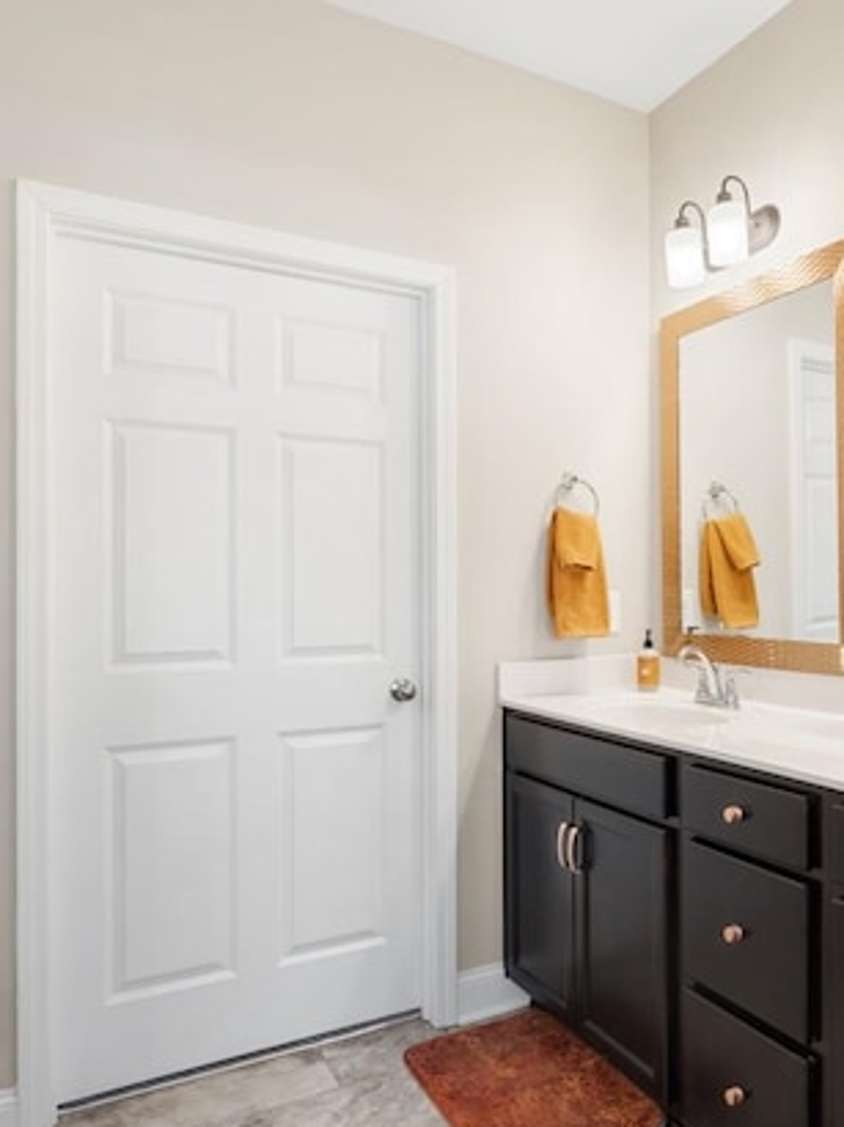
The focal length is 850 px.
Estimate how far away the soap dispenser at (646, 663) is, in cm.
263.0
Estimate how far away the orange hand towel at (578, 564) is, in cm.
248.6
